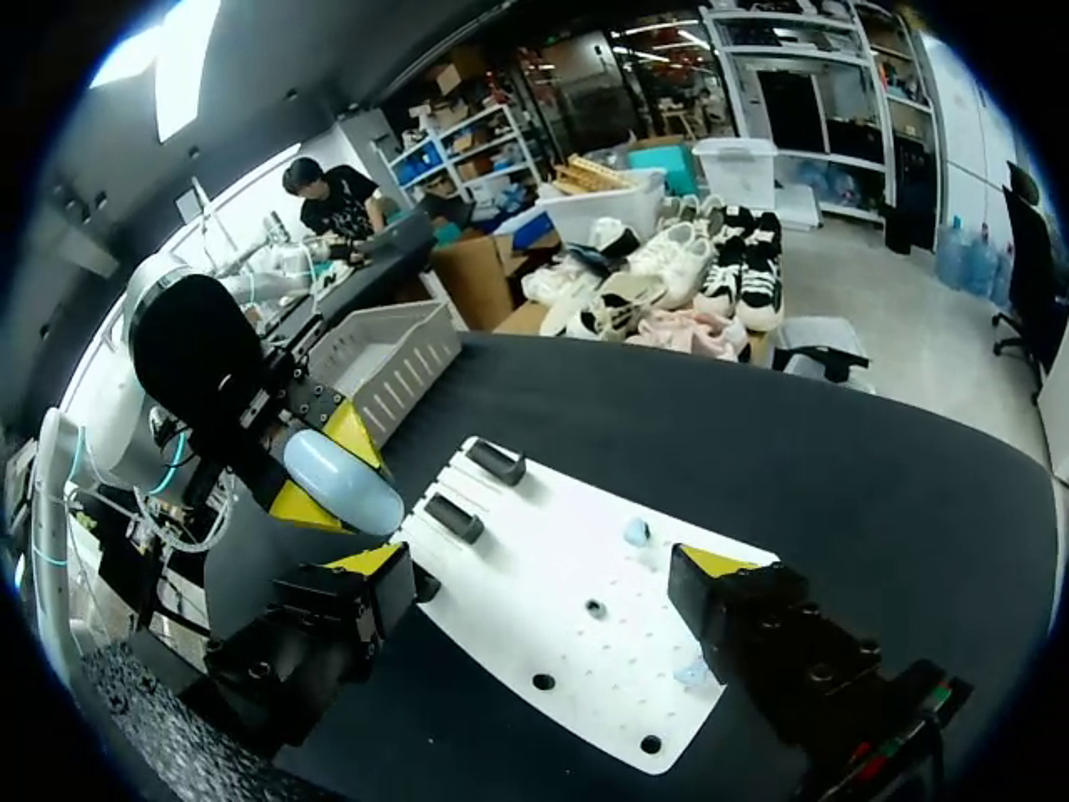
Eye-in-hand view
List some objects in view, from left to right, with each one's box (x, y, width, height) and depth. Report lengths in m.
1. gray plastic crate: [309, 301, 152, 145]; 0.389 m
2. white perforated board: [394, 438, 383, 336]; 0.217 m
3. black plastic clip: [426, 493, 58, 52]; 0.251 m
4. cardboard box: [431, 236, 82, 95]; 1.483 m
5. black plastic clip: [466, 439, 60, 47]; 0.280 m
6. white plastic bin: [536, 169, 129, 77]; 1.027 m
7. white sneaker: [566, 272, 99, 71]; 0.709 m
8. pink cloth: [626, 309, 121, 52]; 0.564 m
9. white sneaker: [655, 237, 60, 72]; 0.751 m
10. white plastic bin: [693, 137, 84, 74]; 0.827 m
11. black and white sneaker: [693, 237, 52, 80]; 0.672 m
12. black and white sneaker: [735, 242, 48, 90]; 0.602 m

